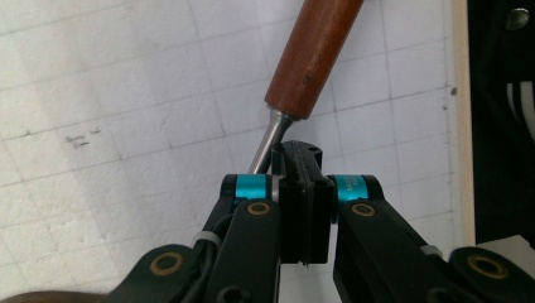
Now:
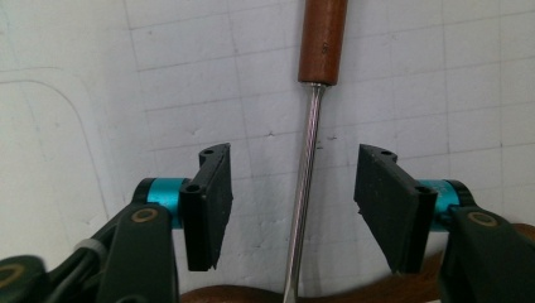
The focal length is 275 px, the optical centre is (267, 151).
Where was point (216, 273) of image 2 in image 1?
[19, 281]
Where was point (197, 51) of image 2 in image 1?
out of view
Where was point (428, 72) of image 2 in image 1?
[181, 47]
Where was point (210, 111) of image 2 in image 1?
out of view
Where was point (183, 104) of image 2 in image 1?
out of view
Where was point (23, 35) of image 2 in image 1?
out of view
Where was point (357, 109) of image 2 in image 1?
[113, 96]
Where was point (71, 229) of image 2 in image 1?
out of view
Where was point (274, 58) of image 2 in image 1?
[0, 46]
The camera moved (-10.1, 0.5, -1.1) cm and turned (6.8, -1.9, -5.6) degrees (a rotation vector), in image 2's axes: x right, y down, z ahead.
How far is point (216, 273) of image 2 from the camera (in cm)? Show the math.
In image 1: (19, 281)
Lens distortion: small
With the camera's turn undone = (19, 281) rotated by (-6.8, 1.9, 5.6) degrees = (8, 293)
Shift in x = 8 − 216 = -208 px
Pixels from centre = 8 − 267 = -259 px
Depth = (focal length × move right − pixels from centre × move ahead) / shift = (275 × (-10.1) − (-259) × (-1.1)) / (-208) = (-2777.5 − 284.9) / (-208) = -3062.4 / (-208) = 14.7 cm
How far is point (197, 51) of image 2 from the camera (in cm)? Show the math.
In image 1: out of view, so can't triangulate
Depth by eye ≈ 12.8 cm
